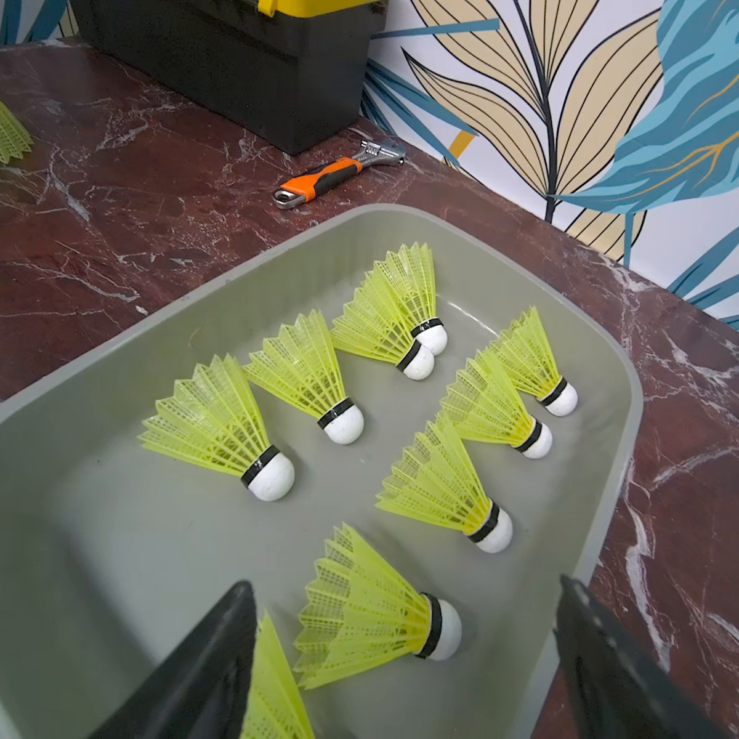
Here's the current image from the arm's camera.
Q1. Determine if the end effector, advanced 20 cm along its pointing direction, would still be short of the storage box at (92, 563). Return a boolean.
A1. false

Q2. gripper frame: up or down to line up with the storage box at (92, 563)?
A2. down

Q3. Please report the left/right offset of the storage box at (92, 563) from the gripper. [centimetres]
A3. left 16.1

